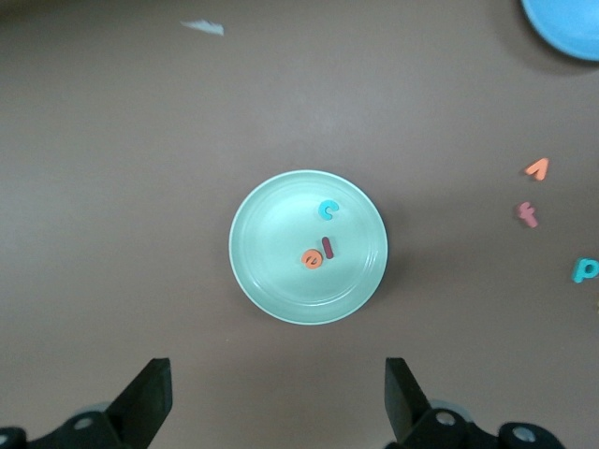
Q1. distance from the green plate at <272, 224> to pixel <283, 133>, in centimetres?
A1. ~11.6 centimetres

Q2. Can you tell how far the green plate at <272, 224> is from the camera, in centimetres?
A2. ~46.7 centimetres

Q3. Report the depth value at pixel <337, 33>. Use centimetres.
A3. ~42.8 centimetres

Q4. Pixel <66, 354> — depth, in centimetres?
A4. ~53.5 centimetres

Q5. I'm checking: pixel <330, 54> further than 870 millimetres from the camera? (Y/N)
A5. N

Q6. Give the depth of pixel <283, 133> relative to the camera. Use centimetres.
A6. ~45.3 centimetres

